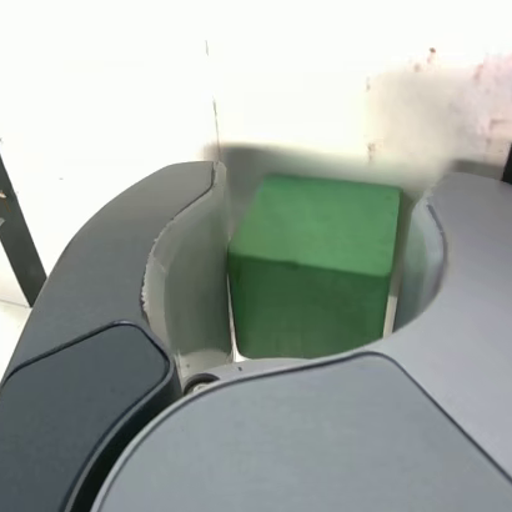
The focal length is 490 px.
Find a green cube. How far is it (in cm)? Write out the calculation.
Position in the image: (314, 242)
Edges: (227, 261), (388, 279)
Size in pixels = √((388 - 227)² + (279 - 261)²) = 162 px
Physical size ≈ 3.8 cm
Depth = focal length × physical size / size in pixels = 490 × 3.8 / 162 = 11.5 cm
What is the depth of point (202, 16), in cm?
13.2
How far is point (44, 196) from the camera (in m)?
0.19
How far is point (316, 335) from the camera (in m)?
0.12
